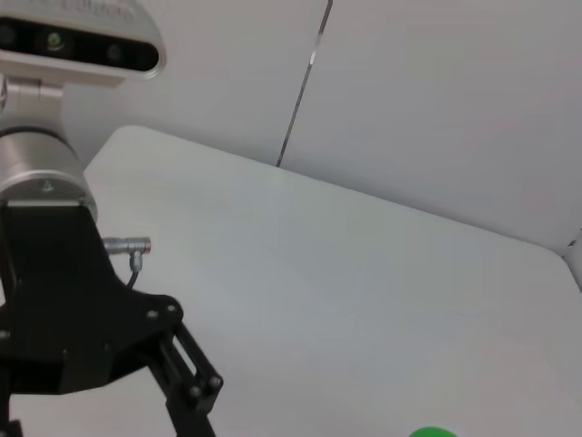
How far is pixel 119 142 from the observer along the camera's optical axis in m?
0.63

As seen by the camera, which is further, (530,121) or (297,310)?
(530,121)

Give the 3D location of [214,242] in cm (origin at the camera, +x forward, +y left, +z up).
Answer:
(54.7, 8.3, -2.3)

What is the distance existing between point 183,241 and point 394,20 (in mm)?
322

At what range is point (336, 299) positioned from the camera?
53.4 cm

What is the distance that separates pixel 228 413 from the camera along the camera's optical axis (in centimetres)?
40.4

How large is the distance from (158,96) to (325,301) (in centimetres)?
32.8

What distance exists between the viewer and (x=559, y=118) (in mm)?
636

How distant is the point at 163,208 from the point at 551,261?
495 millimetres

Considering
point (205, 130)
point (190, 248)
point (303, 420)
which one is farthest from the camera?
point (205, 130)

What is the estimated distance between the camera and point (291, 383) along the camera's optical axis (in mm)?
441

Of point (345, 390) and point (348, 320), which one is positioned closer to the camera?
point (345, 390)

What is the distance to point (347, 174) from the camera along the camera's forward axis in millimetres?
711

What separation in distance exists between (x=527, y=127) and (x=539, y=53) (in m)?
0.09

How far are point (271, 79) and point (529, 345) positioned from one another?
1.322 feet

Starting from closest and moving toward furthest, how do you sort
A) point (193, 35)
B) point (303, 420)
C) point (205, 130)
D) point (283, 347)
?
1. point (303, 420)
2. point (283, 347)
3. point (193, 35)
4. point (205, 130)

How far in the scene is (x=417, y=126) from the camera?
25.95 inches

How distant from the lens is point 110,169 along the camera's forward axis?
58.8 cm

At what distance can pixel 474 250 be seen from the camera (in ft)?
2.24

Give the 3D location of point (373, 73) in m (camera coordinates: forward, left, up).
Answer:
(0.627, -0.086, 0.166)

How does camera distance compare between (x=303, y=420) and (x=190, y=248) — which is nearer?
(x=303, y=420)

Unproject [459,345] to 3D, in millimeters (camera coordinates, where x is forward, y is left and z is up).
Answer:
(537, -157, -122)

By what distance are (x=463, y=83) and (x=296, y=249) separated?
0.27 m
